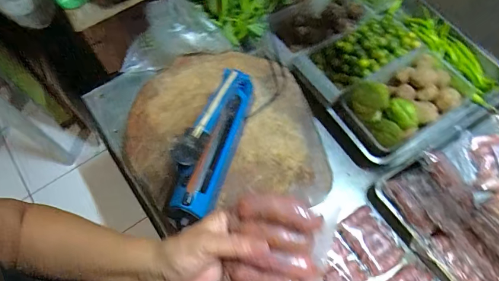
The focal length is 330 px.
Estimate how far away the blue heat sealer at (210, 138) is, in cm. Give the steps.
Endpoints: (238, 69), (178, 227)
Physical span ≈ 29.7 cm
Apparent span = √((238 − 178)² + (227 − 69)²) = 169 px
Depth = focal length × physical span / apparent span = 330 × 29.7 / 169 = 58.0 cm
